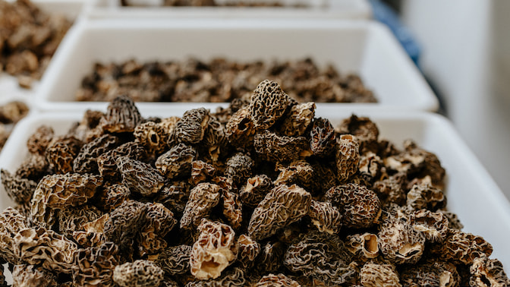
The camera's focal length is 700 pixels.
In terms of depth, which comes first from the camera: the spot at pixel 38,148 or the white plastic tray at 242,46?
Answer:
the spot at pixel 38,148
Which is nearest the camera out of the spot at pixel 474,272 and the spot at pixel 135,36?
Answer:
the spot at pixel 474,272
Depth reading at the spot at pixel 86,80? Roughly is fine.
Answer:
about 59 cm
